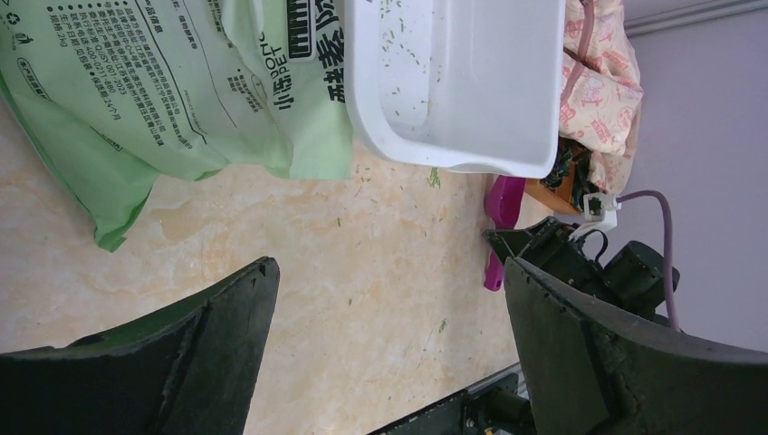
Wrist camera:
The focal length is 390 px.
> Say which of the bag near (153,86) and the litter box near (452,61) is closer to the gripper's fingertips. Reply in plain English.
That would be the bag.
